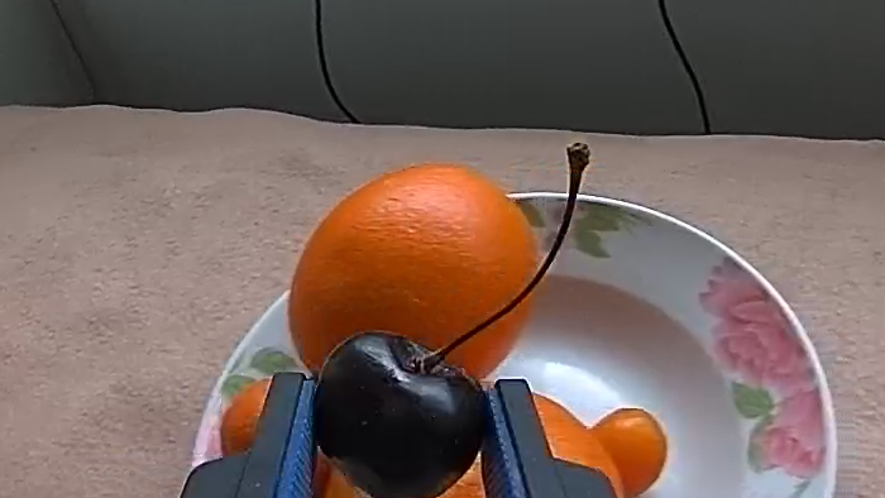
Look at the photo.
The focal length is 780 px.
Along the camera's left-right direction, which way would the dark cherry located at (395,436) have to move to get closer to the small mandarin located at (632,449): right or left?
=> right
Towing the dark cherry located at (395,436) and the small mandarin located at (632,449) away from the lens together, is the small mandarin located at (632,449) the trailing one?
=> no
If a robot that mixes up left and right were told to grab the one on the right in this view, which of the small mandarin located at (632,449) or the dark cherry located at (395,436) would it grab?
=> the dark cherry
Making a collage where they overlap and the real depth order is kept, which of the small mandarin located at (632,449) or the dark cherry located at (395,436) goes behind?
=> the small mandarin
